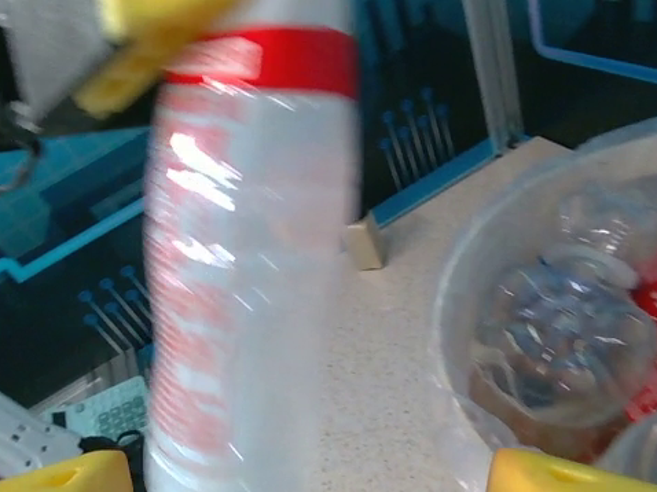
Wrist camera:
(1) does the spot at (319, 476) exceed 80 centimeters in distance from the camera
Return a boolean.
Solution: False
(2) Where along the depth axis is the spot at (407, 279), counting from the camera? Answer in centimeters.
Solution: 75.3 centimeters.
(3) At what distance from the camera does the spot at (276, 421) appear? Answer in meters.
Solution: 0.146 meters.
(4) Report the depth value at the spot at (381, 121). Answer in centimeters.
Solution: 85.9 centimeters.
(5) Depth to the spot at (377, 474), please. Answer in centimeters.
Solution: 55.0 centimeters.
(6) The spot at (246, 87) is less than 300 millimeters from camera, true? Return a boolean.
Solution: True
